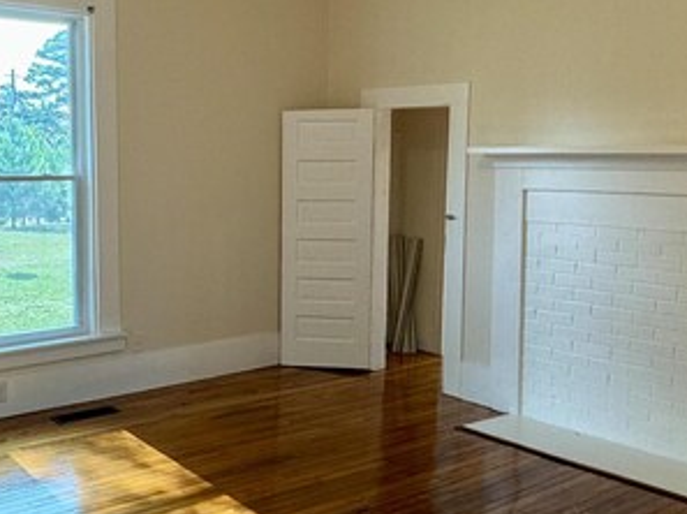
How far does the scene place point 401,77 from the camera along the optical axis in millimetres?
5385

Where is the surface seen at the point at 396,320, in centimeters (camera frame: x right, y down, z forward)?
(38, 49, 642)

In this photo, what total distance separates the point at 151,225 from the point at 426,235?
2.27 m

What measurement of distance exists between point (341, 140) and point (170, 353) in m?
1.81

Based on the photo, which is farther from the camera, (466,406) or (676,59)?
(466,406)

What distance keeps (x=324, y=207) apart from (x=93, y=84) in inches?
69.8

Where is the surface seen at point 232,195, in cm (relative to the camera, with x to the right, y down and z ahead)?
(-75, -41, 534)

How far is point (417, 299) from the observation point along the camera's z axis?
641 centimetres

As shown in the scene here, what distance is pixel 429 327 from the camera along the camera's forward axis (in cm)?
640

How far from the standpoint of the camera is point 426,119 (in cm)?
629

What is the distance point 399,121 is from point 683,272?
2.88 metres

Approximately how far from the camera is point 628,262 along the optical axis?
13.9 feet

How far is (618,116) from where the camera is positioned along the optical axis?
172 inches

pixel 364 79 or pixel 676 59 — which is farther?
pixel 364 79

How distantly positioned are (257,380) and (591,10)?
2891 millimetres

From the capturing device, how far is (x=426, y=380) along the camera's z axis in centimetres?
551

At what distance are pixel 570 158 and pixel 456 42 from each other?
45.0 inches

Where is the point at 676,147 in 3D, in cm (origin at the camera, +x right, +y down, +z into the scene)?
(147, -50, 394)

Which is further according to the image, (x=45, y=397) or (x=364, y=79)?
(x=364, y=79)

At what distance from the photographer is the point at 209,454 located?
3.93 meters

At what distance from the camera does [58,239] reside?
15.0 ft
